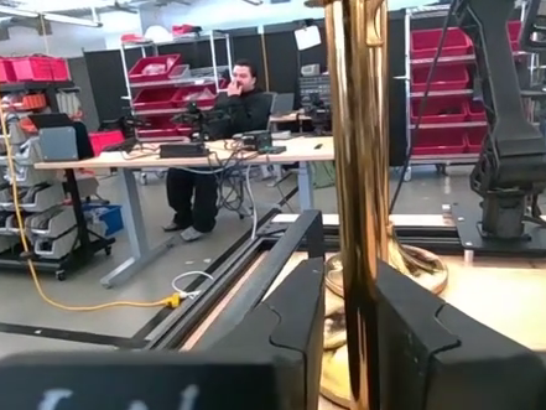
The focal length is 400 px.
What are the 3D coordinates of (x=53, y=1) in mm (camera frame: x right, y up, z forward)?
(-2619, 2445, 5010)

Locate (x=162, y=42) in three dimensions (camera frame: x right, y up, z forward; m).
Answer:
(-1.281, 1.909, 4.813)

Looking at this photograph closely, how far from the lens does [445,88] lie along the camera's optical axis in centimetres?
393.8

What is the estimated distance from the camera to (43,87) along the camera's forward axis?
2494 mm

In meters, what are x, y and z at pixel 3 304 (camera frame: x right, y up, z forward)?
(-1.596, -0.589, 2.508)

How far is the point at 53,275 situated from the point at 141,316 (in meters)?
0.975

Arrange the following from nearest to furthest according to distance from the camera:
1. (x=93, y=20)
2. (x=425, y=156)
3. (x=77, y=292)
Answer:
(x=77, y=292)
(x=425, y=156)
(x=93, y=20)

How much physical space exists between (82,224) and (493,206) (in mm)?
2939

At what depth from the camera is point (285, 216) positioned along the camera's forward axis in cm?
78.6

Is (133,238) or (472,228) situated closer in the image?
(472,228)

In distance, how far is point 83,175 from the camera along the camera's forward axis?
116.29 inches

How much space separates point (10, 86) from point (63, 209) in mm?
833

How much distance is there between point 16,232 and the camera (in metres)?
2.737

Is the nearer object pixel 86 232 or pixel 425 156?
pixel 86 232

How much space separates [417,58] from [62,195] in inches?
140.07

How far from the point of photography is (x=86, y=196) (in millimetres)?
3023

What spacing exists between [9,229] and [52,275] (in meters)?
0.399

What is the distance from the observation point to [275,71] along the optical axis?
4590mm

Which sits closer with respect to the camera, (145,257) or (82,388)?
(82,388)

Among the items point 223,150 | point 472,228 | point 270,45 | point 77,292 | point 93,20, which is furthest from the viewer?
point 93,20

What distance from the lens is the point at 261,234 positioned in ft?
2.246

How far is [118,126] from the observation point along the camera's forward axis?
2.832m

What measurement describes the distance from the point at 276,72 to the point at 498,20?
4267 millimetres
